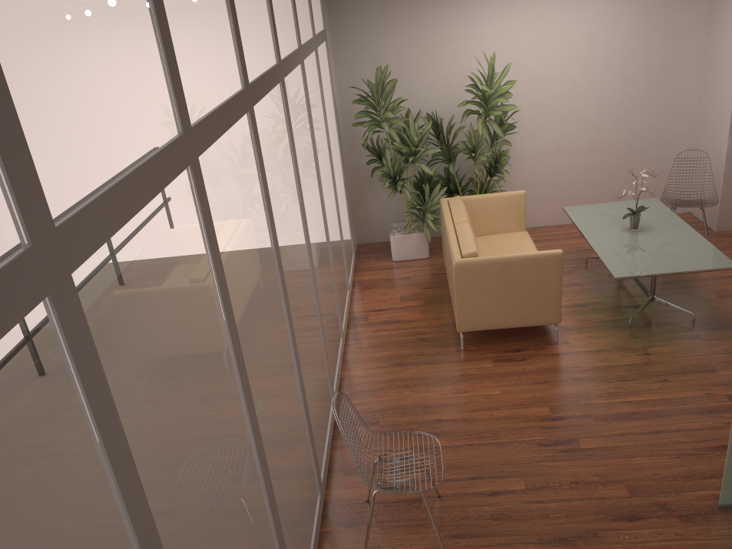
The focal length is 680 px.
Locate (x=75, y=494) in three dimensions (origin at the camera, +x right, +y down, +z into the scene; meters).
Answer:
(-0.57, 0.43, 1.30)

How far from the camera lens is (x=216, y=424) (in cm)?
221

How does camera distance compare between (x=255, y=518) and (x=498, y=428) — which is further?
(x=498, y=428)

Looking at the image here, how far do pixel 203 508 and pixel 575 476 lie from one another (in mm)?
2818

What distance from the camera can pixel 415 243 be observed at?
767 cm

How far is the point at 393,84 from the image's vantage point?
712 centimetres

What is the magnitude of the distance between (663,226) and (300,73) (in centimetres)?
357

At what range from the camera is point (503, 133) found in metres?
7.48

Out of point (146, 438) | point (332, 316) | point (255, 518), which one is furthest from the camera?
point (332, 316)

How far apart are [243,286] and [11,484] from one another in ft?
5.53

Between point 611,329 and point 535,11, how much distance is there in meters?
3.61

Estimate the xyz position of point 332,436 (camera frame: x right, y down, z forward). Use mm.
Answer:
(-237, 1160, 4773)

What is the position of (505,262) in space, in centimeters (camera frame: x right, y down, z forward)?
(110, -9, 542)

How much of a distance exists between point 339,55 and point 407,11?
85 centimetres

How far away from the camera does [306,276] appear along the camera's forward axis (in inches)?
170

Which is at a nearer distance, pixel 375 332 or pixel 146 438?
pixel 146 438

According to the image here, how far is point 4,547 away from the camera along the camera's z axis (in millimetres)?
1062

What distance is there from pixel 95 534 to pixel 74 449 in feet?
0.63

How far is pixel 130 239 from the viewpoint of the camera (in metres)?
1.70

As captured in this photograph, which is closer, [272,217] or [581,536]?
[272,217]

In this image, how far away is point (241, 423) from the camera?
251 centimetres

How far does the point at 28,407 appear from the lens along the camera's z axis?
1.18 m

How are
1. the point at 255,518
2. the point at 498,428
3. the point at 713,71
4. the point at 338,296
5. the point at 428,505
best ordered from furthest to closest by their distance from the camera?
the point at 713,71, the point at 338,296, the point at 498,428, the point at 428,505, the point at 255,518
